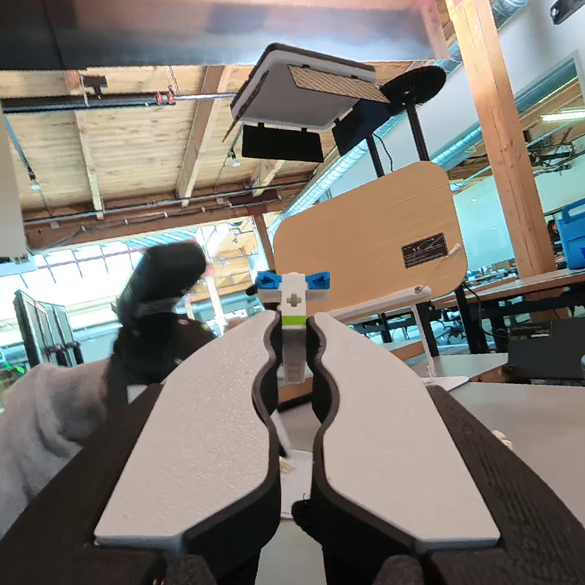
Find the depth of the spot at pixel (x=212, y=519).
6.2 cm

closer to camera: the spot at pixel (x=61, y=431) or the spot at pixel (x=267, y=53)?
The spot at pixel (x=61, y=431)

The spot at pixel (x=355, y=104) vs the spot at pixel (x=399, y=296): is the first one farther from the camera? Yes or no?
Yes

